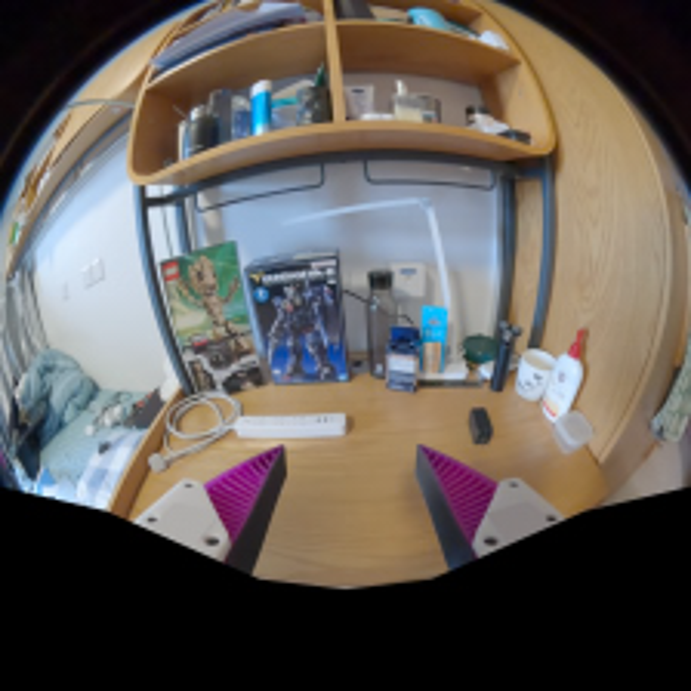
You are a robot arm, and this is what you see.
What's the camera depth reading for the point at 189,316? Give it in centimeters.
54.6

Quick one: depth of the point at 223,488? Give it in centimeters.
9.5

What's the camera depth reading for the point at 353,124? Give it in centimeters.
30.4

